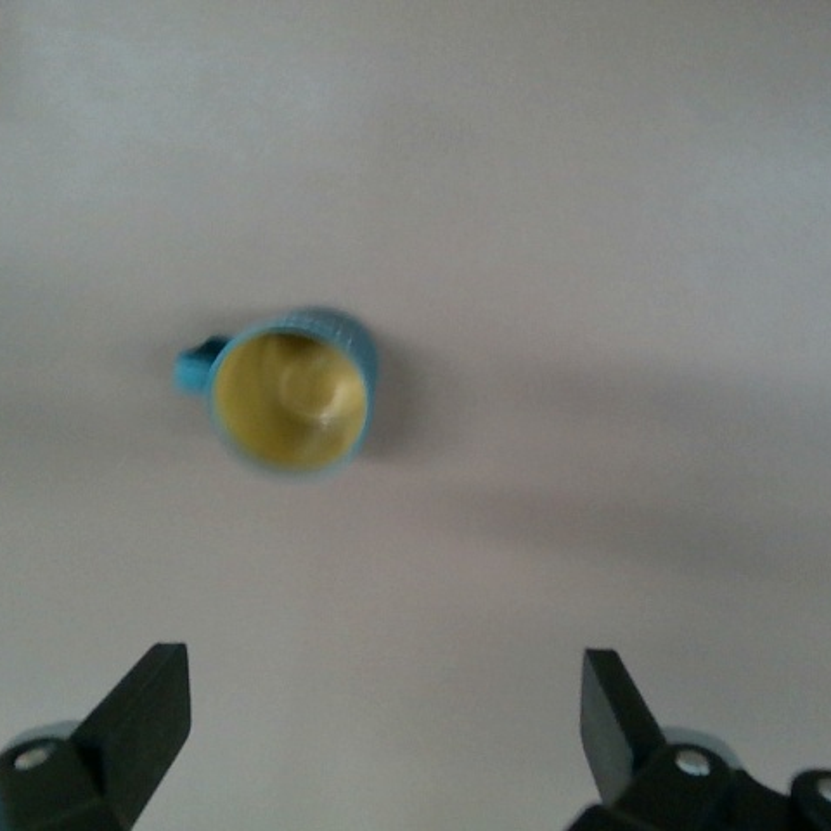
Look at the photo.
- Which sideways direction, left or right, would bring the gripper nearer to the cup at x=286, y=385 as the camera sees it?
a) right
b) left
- b
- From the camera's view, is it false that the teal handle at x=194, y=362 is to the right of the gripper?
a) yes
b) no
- a
